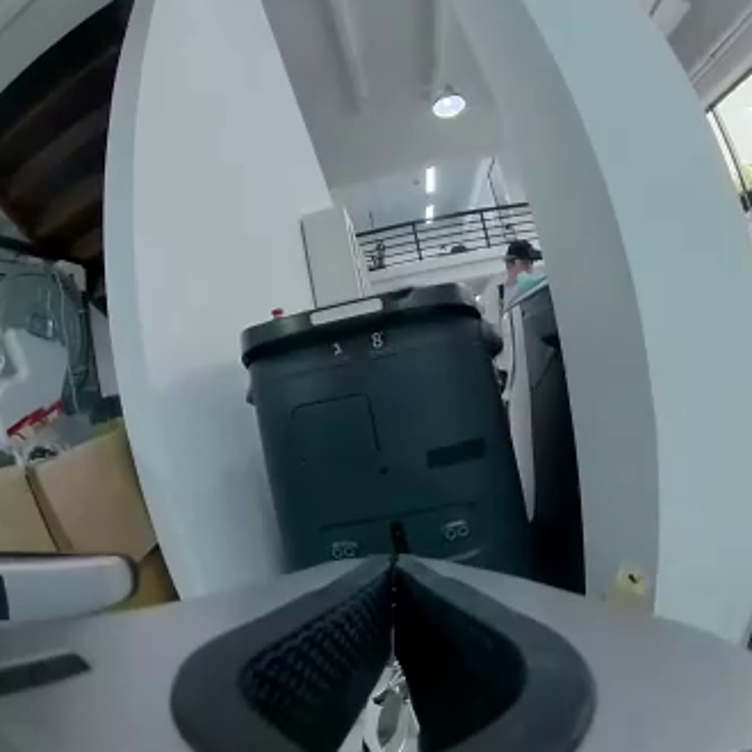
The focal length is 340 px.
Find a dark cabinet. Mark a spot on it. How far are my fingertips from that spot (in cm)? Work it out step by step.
Where the fingertips would meet: pixel (373, 544), depth ≈ 10.7 cm
Dark cabinet: pixel (377, 429), depth ≈ 64.8 cm
Ahead = object depth - fingertip depth = 64.8 - 10.7 = 54.1 cm
Right of the fingertips ≈ -2.7 cm
Down from the fingertips ≈ 3.5 cm
Total distance = sqrt(ahead^2 + right^2 + down^2) = sqrt(54.1^2 + (-2.7)^2 + 3.5^2) = 54.3 cm
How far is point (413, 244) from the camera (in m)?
5.775
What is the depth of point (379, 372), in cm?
64.7
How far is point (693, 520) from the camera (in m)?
0.311
